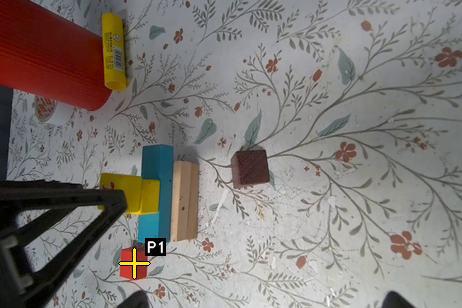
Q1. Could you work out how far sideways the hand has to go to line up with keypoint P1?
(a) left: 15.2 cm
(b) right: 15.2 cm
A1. (a) left: 15.2 cm

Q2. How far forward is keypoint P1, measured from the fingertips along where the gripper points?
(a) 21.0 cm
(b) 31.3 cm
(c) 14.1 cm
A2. (c) 14.1 cm

